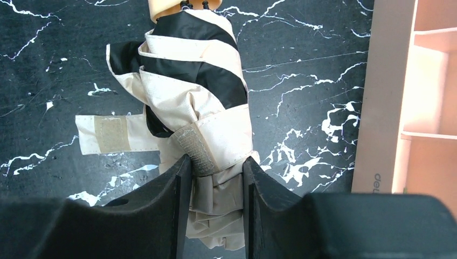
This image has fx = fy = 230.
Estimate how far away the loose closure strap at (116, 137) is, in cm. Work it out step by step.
True span ≈ 2.8 cm
Edges: (116, 115), (117, 152)
Span in pixels = √((117 - 116)² + (152 - 115)²) = 37 px
Distance from the camera = focal length · true span / span in pixels = 230 · 2.8 / 37 = 17.4 cm
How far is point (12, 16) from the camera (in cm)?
16.0
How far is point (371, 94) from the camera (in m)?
0.211
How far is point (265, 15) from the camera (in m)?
0.198
